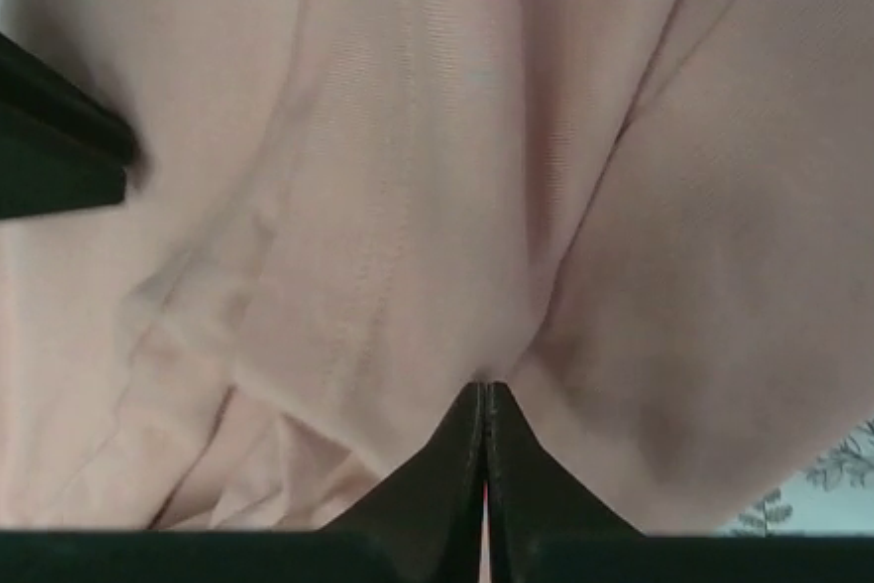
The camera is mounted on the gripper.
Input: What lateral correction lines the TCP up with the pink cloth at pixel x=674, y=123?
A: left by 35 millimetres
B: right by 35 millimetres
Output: B
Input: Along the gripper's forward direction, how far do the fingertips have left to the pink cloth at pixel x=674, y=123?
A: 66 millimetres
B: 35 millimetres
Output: B
